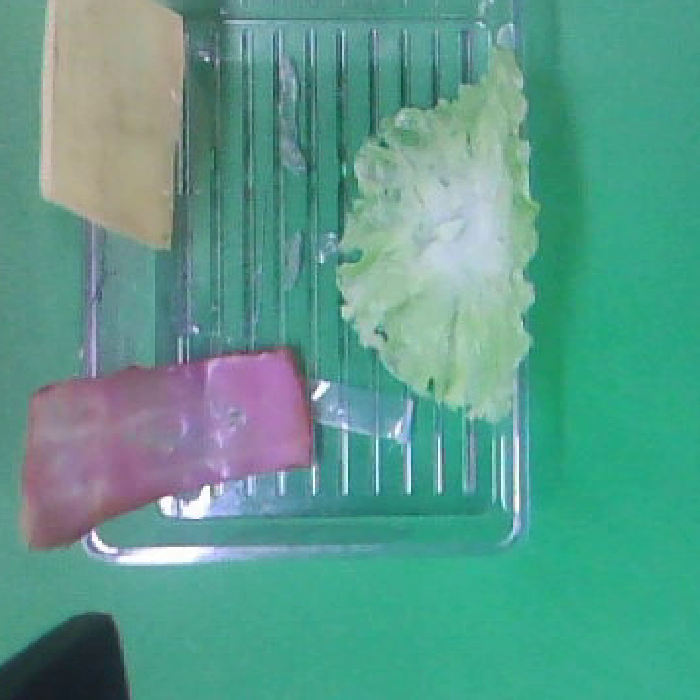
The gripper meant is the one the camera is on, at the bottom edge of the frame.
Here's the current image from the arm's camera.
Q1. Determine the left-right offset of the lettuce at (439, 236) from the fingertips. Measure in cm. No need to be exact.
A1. left 1 centimetre

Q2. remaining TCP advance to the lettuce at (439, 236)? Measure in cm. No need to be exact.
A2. roughly 24 centimetres

